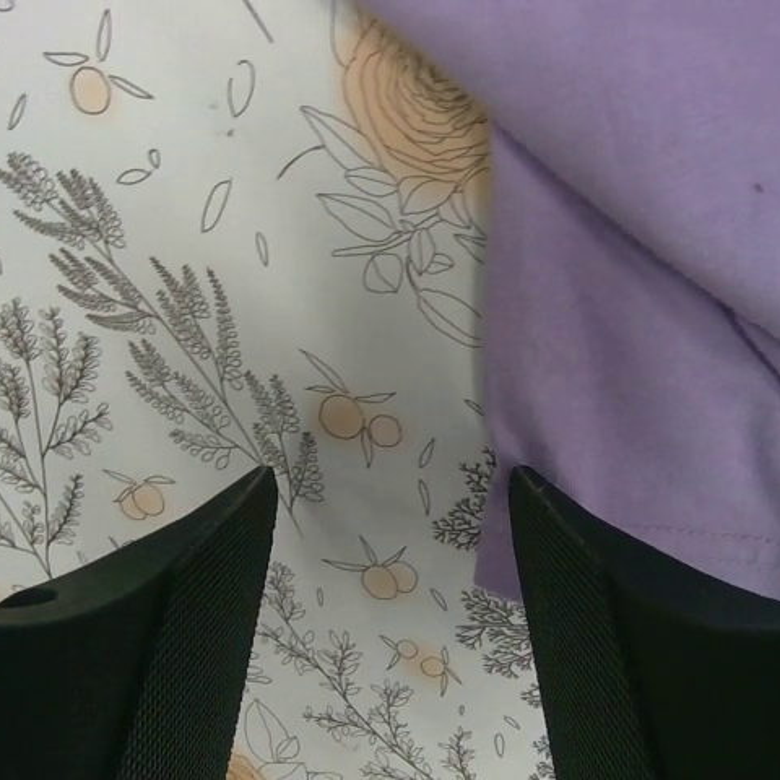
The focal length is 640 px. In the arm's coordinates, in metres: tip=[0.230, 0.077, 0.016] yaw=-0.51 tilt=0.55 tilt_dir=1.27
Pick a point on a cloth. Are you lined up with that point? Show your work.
Cloth: at (701, 307)
Where the gripper would land: (395, 466)
Error right in the image: about 0.065 m
Error up in the image: about 0.041 m
Image right, in the arm's axes = (cos(yaw), sin(yaw)) = (cos(-0.51), sin(-0.51)) = (0.873, -0.488)
Image up, in the arm's axes = (-sin(yaw), cos(yaw)) = (0.488, 0.873)
Move = error right * image right + error up * image up = 0.065 * (0.873, -0.488) + 0.041 * (0.488, 0.873) = (0.077, 0.004) m
New position = tip + move = (0.230, 0.077) + (0.077, 0.004) = (0.307, 0.081) m
Distance to move = sqrt(0.077^2 + 0.004^2) = 0.077 m
Lined up (within 0.02 m)? 0.077 >= 0.02, so no
